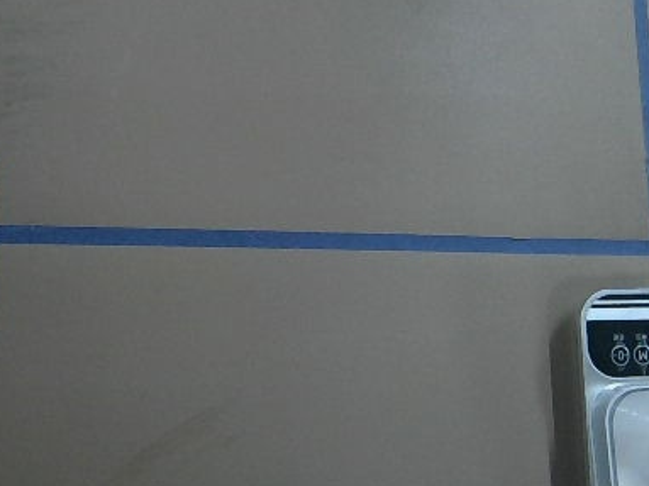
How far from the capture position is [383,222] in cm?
46.0

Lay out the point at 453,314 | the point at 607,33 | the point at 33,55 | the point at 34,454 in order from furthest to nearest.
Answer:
the point at 607,33 > the point at 453,314 > the point at 33,55 > the point at 34,454

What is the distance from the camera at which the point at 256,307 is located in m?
0.44

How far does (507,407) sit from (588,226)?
12.4cm

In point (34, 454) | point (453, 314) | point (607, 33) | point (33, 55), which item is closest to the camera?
point (34, 454)

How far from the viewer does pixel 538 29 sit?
1.637 ft

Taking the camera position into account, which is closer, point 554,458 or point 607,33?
point 554,458

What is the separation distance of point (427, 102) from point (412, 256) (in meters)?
0.09

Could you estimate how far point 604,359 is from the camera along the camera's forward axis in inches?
18.02

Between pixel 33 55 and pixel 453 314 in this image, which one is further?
pixel 453 314

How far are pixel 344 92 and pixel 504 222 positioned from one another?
12.3 cm

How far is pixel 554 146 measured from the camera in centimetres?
49.1

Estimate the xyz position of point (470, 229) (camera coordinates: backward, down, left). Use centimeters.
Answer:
(-47.1, -0.8, -8.7)

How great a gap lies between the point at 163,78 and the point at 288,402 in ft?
0.64

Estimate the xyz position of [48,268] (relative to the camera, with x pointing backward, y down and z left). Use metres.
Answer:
(-0.416, 0.014, 0.146)

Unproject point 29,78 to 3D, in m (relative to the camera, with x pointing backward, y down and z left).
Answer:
(-0.427, -0.089, 0.160)

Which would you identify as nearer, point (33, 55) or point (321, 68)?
point (33, 55)

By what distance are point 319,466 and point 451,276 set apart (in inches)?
5.24

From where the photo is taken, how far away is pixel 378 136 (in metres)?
0.47

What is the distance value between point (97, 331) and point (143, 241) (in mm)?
54

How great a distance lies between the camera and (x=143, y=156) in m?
0.43

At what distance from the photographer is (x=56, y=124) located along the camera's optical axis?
427mm

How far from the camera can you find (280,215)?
447mm
